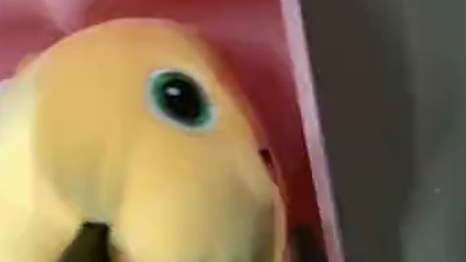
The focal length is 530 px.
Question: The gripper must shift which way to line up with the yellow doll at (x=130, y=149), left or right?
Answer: Left.

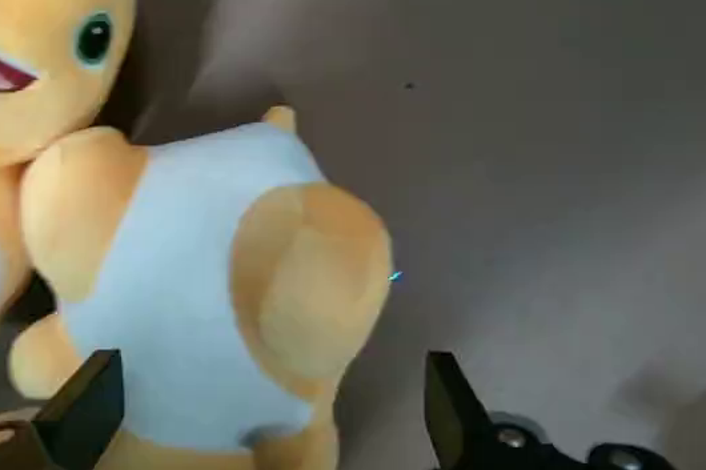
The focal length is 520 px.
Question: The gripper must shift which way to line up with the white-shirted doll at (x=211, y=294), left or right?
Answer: Left.

